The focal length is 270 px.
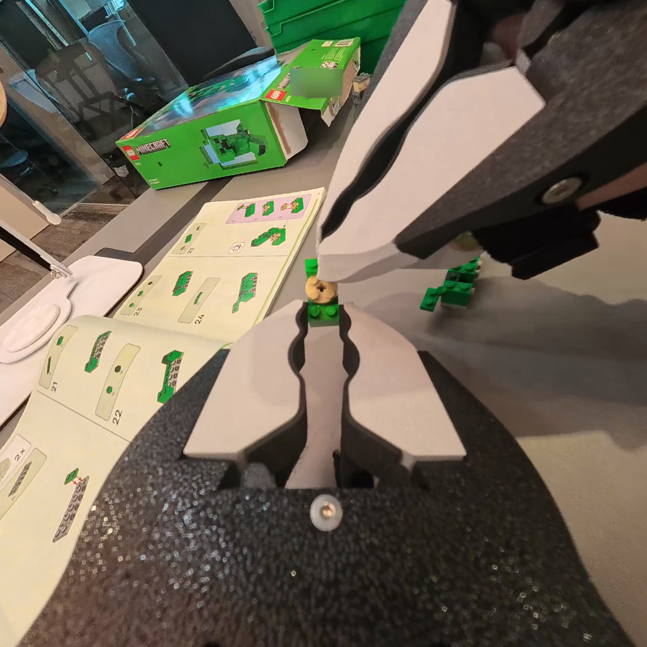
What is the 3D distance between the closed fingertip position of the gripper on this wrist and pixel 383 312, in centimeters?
6.3

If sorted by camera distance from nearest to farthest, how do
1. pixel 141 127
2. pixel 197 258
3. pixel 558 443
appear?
pixel 558 443
pixel 197 258
pixel 141 127

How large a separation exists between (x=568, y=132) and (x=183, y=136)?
0.458 metres

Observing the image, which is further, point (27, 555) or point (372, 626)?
point (27, 555)

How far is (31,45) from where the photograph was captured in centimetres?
301.7

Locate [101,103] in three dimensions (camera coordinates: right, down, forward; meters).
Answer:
(-2.020, -2.005, 2.475)

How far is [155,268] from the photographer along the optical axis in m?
0.312

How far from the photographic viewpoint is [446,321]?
0.173 metres

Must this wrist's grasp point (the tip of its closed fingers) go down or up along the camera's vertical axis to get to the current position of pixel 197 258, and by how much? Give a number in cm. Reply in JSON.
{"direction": "up", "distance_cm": 6.2}

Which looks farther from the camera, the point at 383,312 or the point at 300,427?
the point at 383,312

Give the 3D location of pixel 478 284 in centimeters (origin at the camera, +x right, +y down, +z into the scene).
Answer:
(10.3, -2.6, 18.1)

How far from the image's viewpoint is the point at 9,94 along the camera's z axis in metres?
2.446

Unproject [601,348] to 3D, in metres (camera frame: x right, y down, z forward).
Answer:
(0.142, 0.013, 0.139)

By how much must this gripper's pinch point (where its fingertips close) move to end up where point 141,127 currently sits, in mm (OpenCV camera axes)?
(-288, -301, 284)

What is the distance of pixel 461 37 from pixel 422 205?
49 millimetres

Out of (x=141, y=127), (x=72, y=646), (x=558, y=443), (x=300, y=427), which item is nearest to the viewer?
(x=72, y=646)

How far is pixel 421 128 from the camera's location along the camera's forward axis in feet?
0.244

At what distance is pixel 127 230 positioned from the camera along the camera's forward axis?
1.323ft

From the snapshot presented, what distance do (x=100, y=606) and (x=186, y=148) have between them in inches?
18.77

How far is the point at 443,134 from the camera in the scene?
0.225 ft

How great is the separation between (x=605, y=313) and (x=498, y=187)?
15.1 centimetres

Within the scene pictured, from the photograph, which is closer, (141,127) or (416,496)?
(416,496)

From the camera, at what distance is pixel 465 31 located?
0.075 m

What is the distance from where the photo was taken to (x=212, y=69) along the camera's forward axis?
3.171 ft

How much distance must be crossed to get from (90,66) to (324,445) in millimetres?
4067

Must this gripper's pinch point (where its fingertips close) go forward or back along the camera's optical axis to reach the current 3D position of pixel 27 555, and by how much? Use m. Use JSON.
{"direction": "forward", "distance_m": 0.019}
